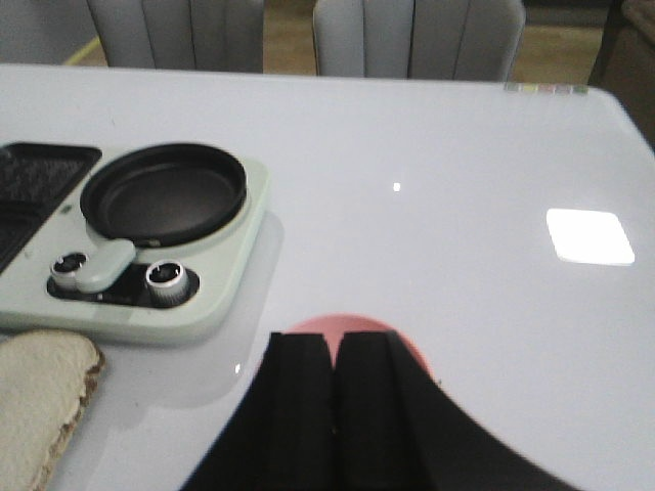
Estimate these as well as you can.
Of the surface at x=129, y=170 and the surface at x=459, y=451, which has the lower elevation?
the surface at x=129, y=170
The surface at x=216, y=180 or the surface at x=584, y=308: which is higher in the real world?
the surface at x=216, y=180
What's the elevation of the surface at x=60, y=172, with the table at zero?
approx. 5.7 cm
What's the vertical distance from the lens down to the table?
approx. 39.1 cm
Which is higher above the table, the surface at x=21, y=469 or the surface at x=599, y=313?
the surface at x=21, y=469
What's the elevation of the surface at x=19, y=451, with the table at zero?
approx. 4.1 cm
